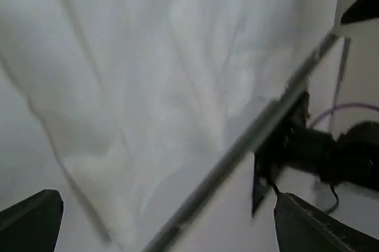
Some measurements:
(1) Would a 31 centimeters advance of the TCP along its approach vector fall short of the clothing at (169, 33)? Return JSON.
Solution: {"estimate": false}
